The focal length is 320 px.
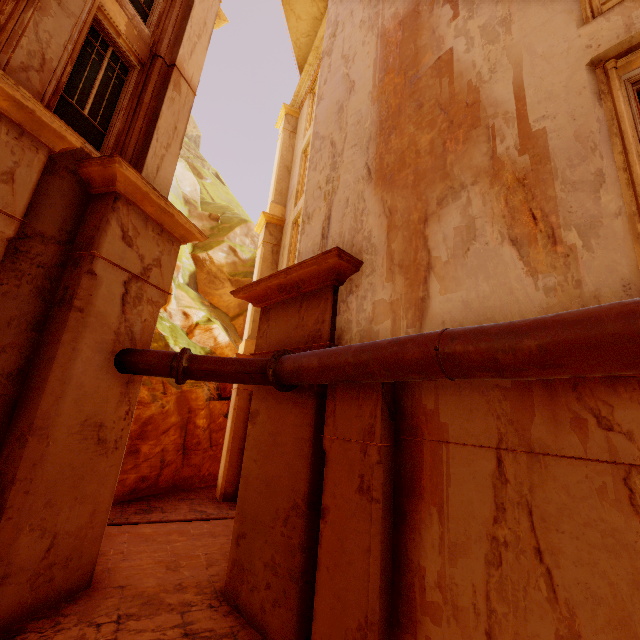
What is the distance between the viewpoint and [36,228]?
5.48 meters

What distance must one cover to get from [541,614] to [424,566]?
1.11m

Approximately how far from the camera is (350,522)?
13.4ft

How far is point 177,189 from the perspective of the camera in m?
22.9

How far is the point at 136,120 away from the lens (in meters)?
7.29

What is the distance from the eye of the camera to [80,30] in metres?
6.11

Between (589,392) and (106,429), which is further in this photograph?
(106,429)

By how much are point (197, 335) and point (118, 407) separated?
1074 cm

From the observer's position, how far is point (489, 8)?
5145mm

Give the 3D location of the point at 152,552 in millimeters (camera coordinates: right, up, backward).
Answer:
(-3850, -5344, -7355)

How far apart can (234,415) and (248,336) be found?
326cm

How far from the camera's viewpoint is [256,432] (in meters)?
6.40

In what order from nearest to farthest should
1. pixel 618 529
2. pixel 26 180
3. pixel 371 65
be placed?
pixel 618 529 < pixel 26 180 < pixel 371 65

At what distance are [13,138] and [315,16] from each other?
14473 mm

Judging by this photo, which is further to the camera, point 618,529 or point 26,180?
point 26,180

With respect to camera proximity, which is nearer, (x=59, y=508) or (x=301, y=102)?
(x=59, y=508)

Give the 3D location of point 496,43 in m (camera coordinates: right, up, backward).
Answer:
(2.68, 4.20, -4.86)

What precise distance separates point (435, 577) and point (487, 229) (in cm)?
415

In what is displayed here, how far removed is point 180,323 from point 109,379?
35.4ft

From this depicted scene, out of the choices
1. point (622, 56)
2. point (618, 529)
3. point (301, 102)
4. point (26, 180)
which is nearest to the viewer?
point (618, 529)

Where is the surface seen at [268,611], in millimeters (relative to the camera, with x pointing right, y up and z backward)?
(-798, -4519, -4961)

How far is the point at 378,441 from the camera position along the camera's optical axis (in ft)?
13.4

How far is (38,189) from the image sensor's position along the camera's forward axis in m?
5.50
